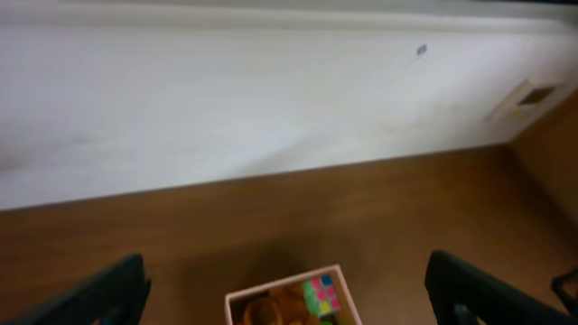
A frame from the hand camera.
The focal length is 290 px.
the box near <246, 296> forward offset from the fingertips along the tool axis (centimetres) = 23.7
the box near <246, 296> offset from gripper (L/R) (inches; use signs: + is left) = +2.7
